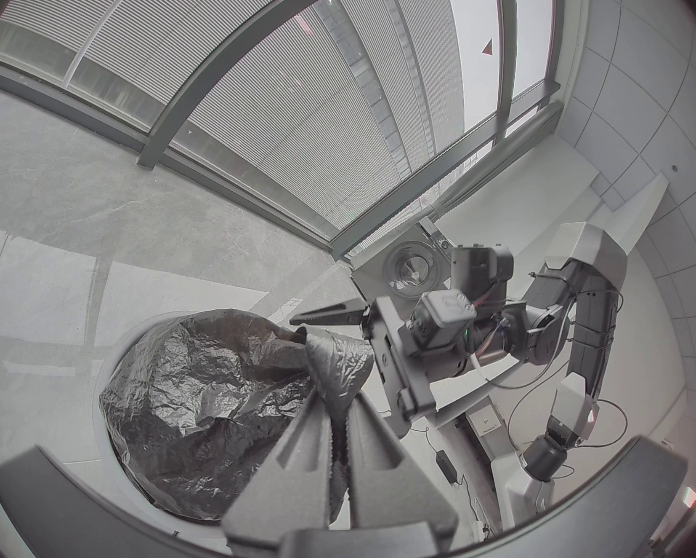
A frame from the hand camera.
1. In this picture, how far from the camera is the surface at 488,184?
It's roughly 184.6cm from the lens.
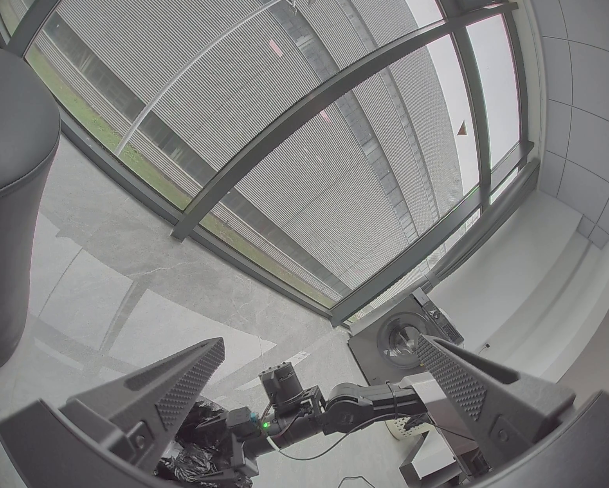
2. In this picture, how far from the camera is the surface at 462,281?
It's roughly 167.0cm from the lens.
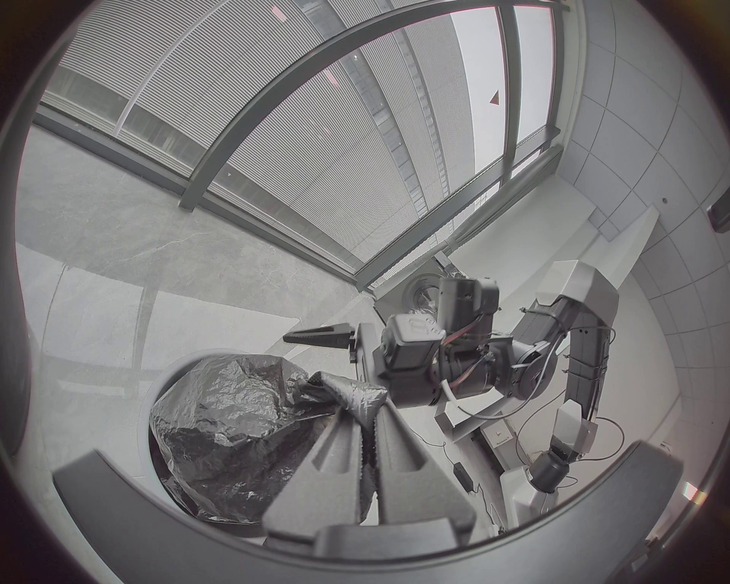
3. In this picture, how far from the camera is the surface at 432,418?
It's roughly 120.8cm from the lens.
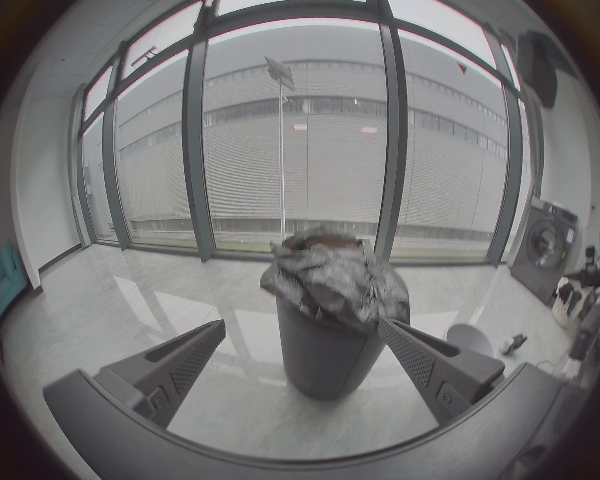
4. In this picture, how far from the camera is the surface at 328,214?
It's roughly 124.1cm from the lens.
